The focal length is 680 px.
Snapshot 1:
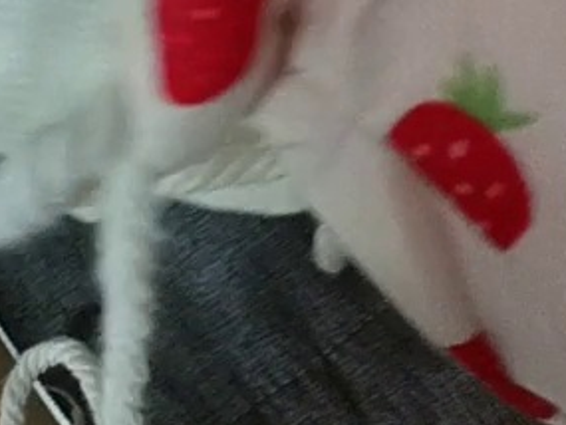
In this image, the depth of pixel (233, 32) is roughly 62 millimeters.
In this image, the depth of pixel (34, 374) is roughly 144 millimeters.
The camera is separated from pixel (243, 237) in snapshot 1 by 159 millimeters.
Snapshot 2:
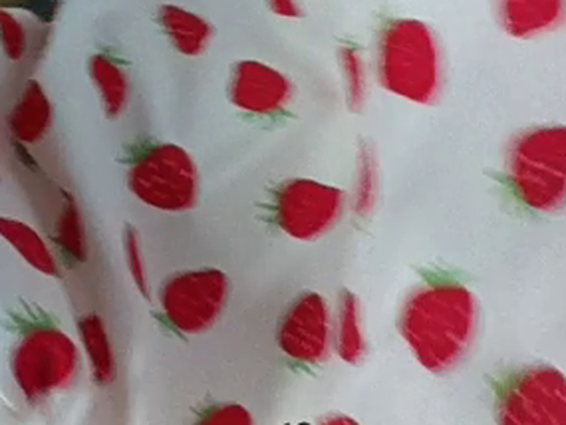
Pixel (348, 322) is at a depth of 163 millimeters.
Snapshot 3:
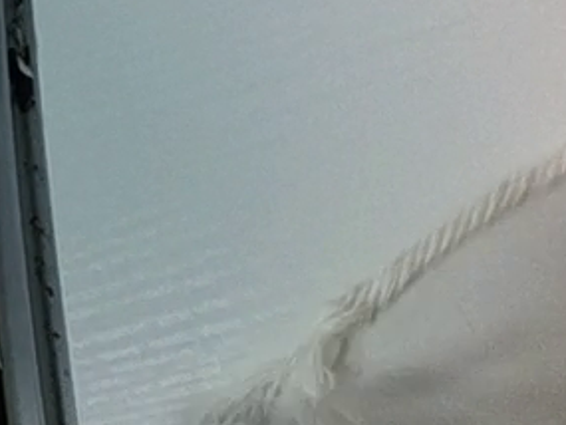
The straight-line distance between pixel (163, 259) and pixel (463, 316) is 66 millimeters.
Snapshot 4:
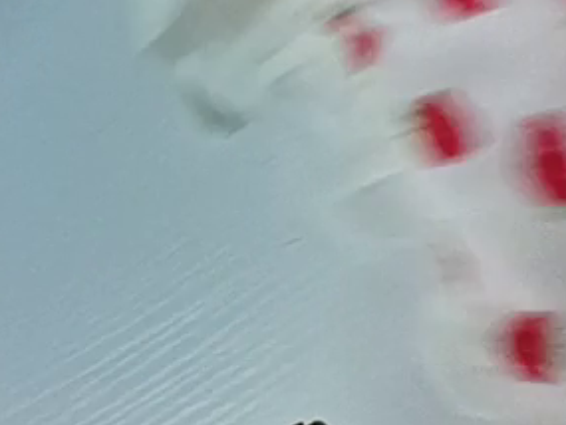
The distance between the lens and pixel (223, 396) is 255 millimeters.
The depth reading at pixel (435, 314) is 239 millimeters.
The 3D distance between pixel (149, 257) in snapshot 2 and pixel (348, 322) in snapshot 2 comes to 53 millimeters.
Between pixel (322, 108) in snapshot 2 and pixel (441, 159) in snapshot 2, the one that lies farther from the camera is pixel (322, 108) in snapshot 2.
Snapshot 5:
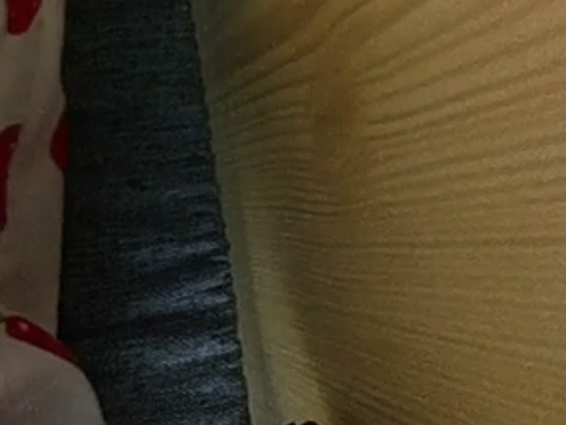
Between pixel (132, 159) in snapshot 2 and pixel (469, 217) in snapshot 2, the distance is 88 millimeters.
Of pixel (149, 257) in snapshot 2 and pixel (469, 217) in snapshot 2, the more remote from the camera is pixel (149, 257) in snapshot 2.
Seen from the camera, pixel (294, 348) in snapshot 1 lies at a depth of 156 millimeters.
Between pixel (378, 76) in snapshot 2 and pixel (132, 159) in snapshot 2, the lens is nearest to pixel (378, 76) in snapshot 2.
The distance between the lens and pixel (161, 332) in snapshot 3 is 146 millimeters.
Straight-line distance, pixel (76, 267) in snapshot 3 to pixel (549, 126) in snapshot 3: 113 millimeters.
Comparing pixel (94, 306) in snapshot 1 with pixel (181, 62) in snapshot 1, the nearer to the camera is pixel (181, 62) in snapshot 1.
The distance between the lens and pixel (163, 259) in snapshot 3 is 151 millimeters.
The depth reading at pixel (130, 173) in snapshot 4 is 290 millimeters.
